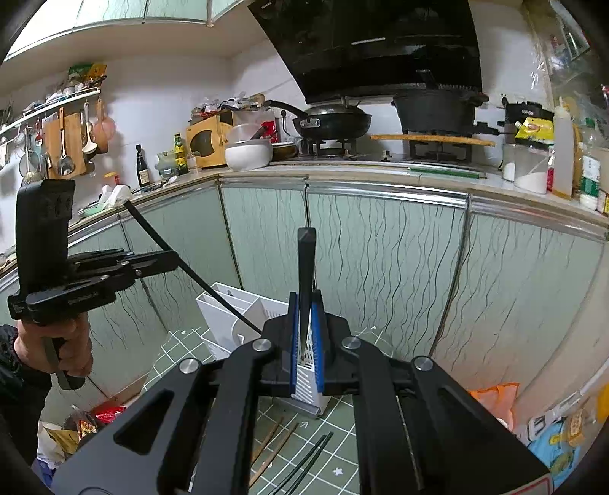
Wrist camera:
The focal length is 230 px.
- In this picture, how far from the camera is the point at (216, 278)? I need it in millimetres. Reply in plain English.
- In this image, the depth of the point at (216, 278) is roughly 1020 millimetres.
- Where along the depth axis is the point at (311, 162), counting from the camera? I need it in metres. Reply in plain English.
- From where the picture was taken, the point at (311, 162) is about 0.735 metres away.
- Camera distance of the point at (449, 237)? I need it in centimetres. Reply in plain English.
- The point at (449, 237) is at a depth of 46.8 centimetres.
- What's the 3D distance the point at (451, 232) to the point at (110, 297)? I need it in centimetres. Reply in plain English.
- Going straight from the point at (451, 232) to the point at (110, 297) covers 59.2 centimetres.
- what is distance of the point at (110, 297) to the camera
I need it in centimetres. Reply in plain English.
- The point at (110, 297) is at a depth of 12.7 centimetres.
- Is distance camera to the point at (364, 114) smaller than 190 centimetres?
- Yep
